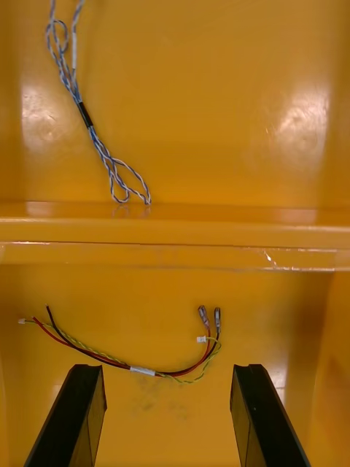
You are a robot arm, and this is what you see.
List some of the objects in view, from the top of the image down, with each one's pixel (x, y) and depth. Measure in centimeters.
1. blue white twisted cable: [57, 51]; 21.6 cm
2. red black wire harness: [211, 344]; 26.1 cm

